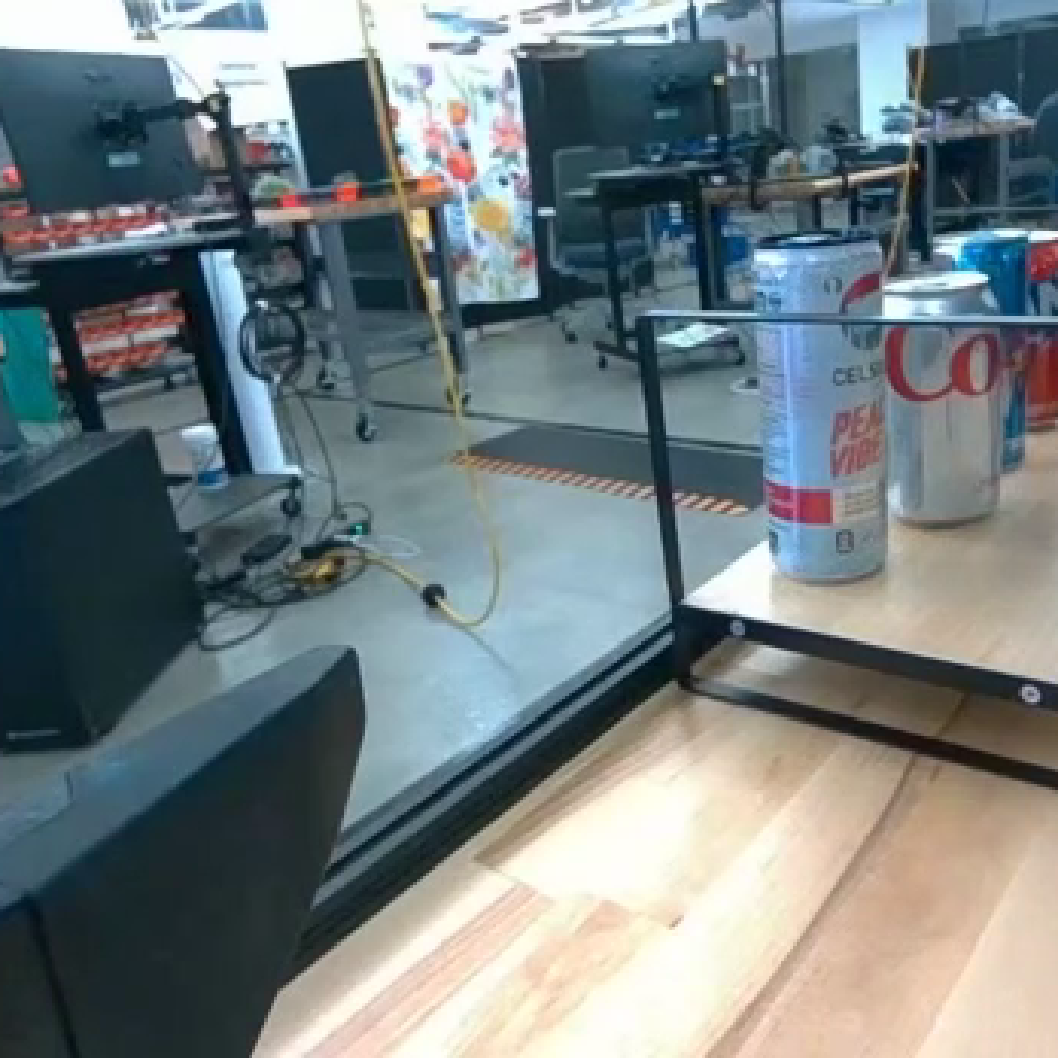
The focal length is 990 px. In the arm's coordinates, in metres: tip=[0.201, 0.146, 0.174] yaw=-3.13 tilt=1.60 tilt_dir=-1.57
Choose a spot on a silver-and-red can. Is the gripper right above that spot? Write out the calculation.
Silver-and-red can: pixel (822, 269)
Spot straight below the gripper: below the picture
Gap right in the picture ≈ 0.071 m
Gap up in the picture ≈ 0.347 m
Picture right, in the arm's axes = (cos(yaw), sin(yaw)) = (cos(-3.13), sin(-3.13)) = (-1.000, -0.012)
Picture up, in the arm's axes = (-sin(yaw), cos(yaw)) = (0.012, -1.000)
Move = gap right × picture right + gap up × picture up = 0.071 × (-1.000, -0.012) + 0.347 × (0.012, -1.000) = (-0.067, -0.348) m
Target = tip + move = (0.201, 0.146) + (-0.067, -0.348) = (0.134, -0.202) m
Distance to move = √((-0.067)² + (-0.348)²) = 0.354 m
Lined up (within 0.02 m)? 0.354 ≥ 0.02, so no
